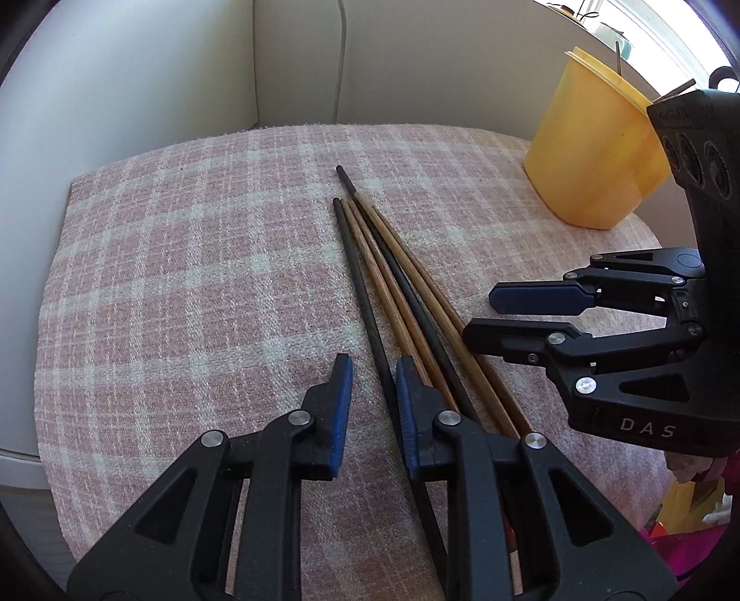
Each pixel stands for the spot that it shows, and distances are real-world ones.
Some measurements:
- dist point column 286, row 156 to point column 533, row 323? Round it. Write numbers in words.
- eighteen centimetres
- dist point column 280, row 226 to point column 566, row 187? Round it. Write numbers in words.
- nineteen centimetres
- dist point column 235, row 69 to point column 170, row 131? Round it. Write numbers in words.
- fifteen centimetres
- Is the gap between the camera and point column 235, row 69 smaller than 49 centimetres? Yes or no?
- yes
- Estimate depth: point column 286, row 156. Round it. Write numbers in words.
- seventeen centimetres
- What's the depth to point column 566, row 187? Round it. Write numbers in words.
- sixteen centimetres
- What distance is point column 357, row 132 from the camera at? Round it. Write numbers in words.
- nineteen centimetres
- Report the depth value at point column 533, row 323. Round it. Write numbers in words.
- ten centimetres
